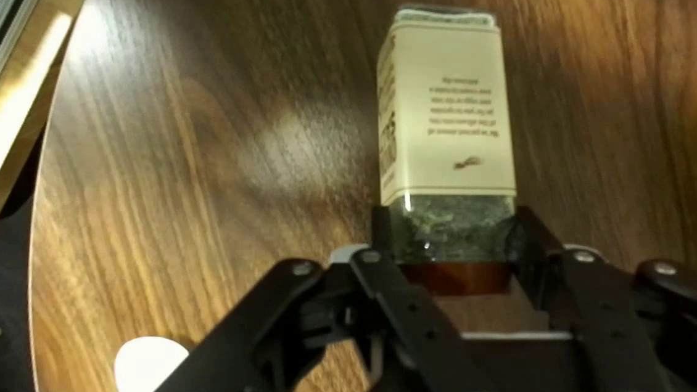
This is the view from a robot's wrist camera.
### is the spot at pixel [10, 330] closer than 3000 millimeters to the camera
yes

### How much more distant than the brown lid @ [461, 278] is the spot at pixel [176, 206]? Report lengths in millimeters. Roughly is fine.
~70 millimeters

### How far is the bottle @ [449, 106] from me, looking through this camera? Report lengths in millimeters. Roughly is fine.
~153 millimeters

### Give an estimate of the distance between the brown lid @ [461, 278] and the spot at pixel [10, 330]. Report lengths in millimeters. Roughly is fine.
~1595 millimeters

